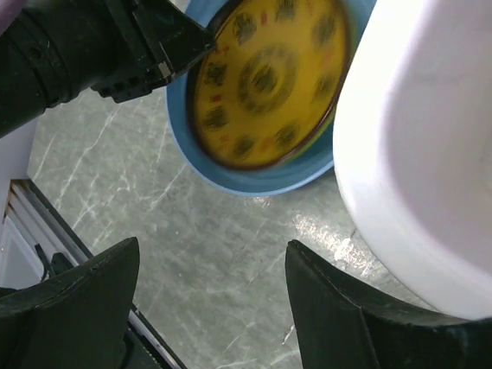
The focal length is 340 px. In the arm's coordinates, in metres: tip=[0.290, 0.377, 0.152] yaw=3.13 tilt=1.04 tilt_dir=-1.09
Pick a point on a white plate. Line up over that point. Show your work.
White plate: at (414, 121)
Going straight down, the gripper lands at: (331, 229)
Gap right in the image ≈ 0.084 m
Gap up in the image ≈ 0.039 m
Image right, in the arm's axes = (cos(yaw), sin(yaw)) = (cos(3.13), sin(3.13)) = (-1.000, 0.012)
Image up, in the arm's axes = (-sin(yaw), cos(yaw)) = (-0.012, -1.000)
Move = gap right * image right + gap up * image up = 0.084 * (-1.000, 0.012) + 0.039 * (-0.012, -1.000) = (-0.084, -0.038) m
New position = tip + move = (0.290, 0.377) + (-0.084, -0.038) = (0.206, 0.339) m
Distance to move = sqrt((-0.084)^2 + (-0.038)^2) = 0.092 m
Lined up to begin with (within 0.02 m)? 0.092 >= 0.02, so no
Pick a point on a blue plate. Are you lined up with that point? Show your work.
Blue plate: at (279, 179)
Going straight down, the gripper lands at: (331, 229)
Gap right in the image ≈ -0.030 m
Gap up in the image ≈ 0.037 m
Image right, in the arm's axes = (cos(yaw), sin(yaw)) = (cos(3.13), sin(3.13)) = (-1.000, 0.012)
Image up, in the arm's axes = (-sin(yaw), cos(yaw)) = (-0.012, -1.000)
Move = gap right * image right + gap up * image up = -0.030 * (-1.000, 0.012) + 0.037 * (-0.012, -1.000) = (0.030, -0.037) m
New position = tip + move = (0.290, 0.377) + (0.030, -0.037) = (0.320, 0.340) m
Distance to move = sqrt(0.030^2 + (-0.037)^2) = 0.048 m
Lined up (within 0.02 m)? 0.048 >= 0.02, so no
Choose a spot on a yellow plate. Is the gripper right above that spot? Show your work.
Yellow plate: at (262, 94)
Going straight down, the gripper lands at: (331, 229)
Gap right in the image ≈ -0.050 m
Gap up in the image ≈ 0.106 m
Image right, in the arm's axes = (cos(yaw), sin(yaw)) = (cos(3.13), sin(3.13)) = (-1.000, 0.012)
Image up, in the arm's axes = (-sin(yaw), cos(yaw)) = (-0.012, -1.000)
Move = gap right * image right + gap up * image up = -0.050 * (-1.000, 0.012) + 0.106 * (-0.012, -1.000) = (0.049, -0.107) m
New position = tip + move = (0.290, 0.377) + (0.049, -0.107) = (0.339, 0.270) m
Distance to move = sqrt(0.049^2 + (-0.107)^2) = 0.118 m
Lined up (within 0.02 m)? 0.118 >= 0.02, so no
